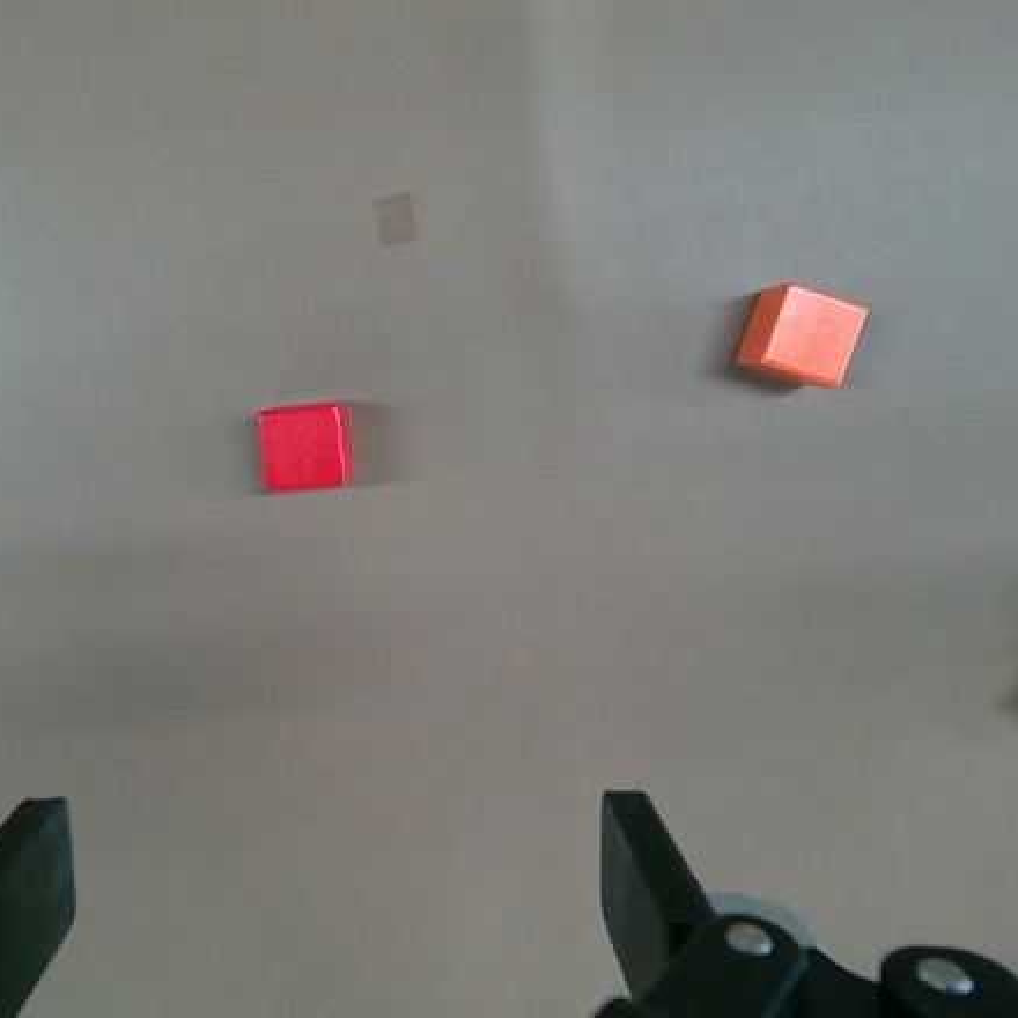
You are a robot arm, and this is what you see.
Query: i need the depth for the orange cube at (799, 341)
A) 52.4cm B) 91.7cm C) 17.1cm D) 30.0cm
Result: A)
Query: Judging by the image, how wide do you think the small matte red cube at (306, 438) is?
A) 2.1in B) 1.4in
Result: A)
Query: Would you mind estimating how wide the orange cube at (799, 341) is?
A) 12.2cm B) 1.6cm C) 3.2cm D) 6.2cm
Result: D)
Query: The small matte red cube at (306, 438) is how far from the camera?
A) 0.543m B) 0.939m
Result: A)
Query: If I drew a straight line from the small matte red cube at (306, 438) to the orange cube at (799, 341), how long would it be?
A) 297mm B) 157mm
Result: A)
